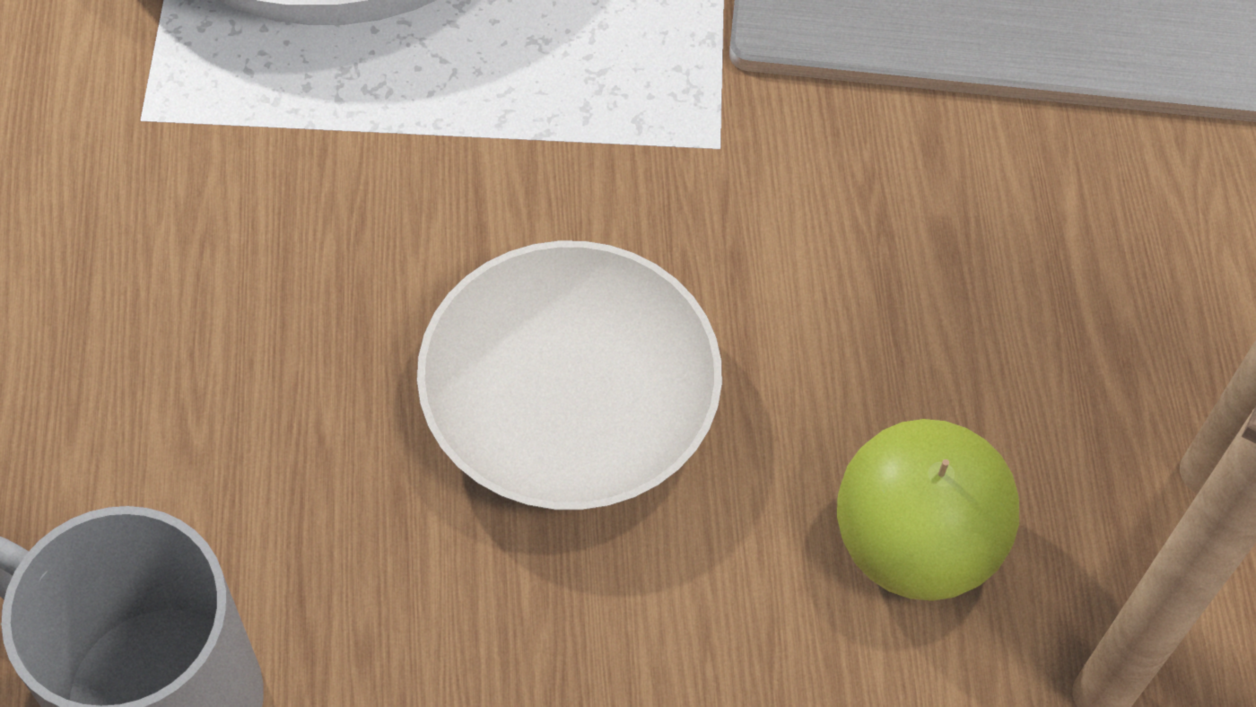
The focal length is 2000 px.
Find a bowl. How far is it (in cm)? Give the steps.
Pixel: (569, 375)
Opposite edges: (417, 375), (720, 375)
Size in pixels = 720 − 417 = 303 px
True size ≈ 12.2 cm
Depth = focal length × true size ÷ size in pixels = 2000 × 12.2 ÷ 303 = 80.5 cm
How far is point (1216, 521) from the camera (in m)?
0.61
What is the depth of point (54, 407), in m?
0.82
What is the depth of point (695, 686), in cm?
77.3
